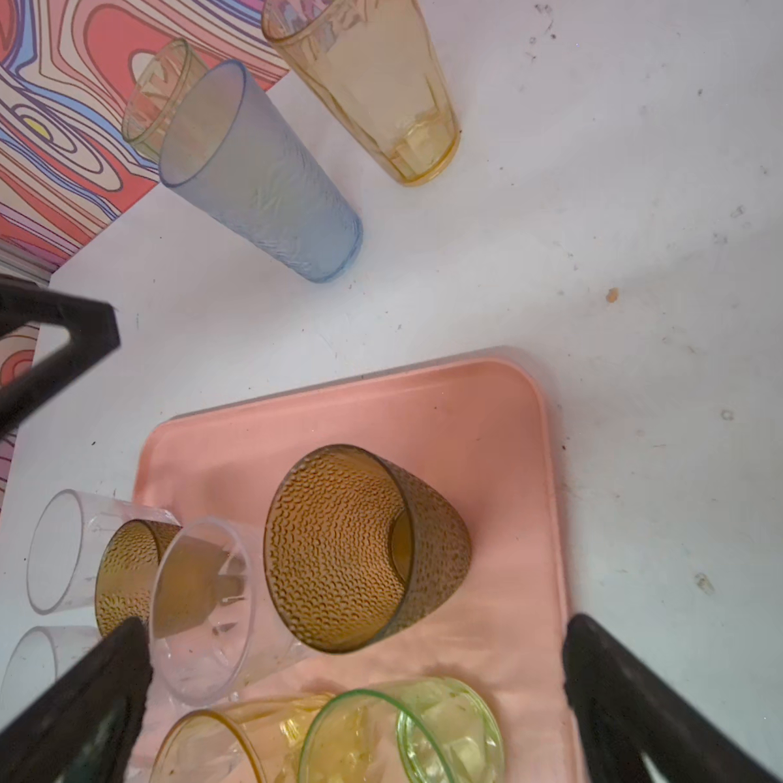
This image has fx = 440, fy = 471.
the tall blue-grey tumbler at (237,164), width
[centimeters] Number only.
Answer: 7.3
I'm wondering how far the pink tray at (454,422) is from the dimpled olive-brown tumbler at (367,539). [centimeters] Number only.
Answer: 8.4
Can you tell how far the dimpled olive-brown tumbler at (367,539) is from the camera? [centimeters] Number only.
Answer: 25.5
